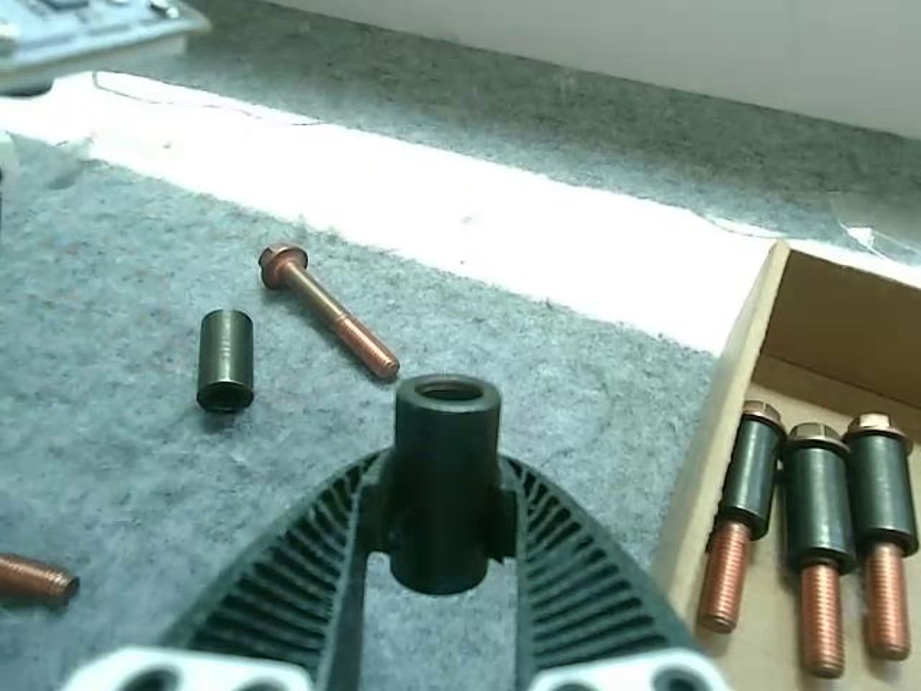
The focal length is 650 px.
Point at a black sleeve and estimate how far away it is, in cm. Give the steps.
Location: (445, 461)
Edge pixels: (439, 595), (451, 374)
Apparent span = sqrt((451 - 439)**2 + (595 - 374)**2) = 221 px
Actual span ~ 4.1 cm
Depth = focal length * actual span / apparent span = 650 * 4.1 / 221 = 12.1 cm
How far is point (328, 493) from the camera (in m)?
0.109
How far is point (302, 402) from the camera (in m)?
0.229
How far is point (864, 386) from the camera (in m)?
0.244
